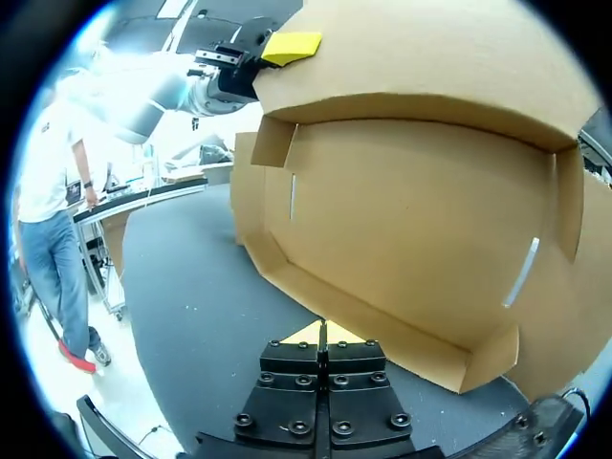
distance from camera to pixel x=221, y=355 (centimetres): 10.1
depth order pixel x=320, y=224 vs pixel x=171, y=365 - farther: pixel x=320, y=224
viewer distance to pixel x=357, y=264 (centimetres): 14.9
pixel x=185, y=174 distance to camera (centimetres): 105.4
camera range to pixel x=405, y=343 (centimetres): 11.7
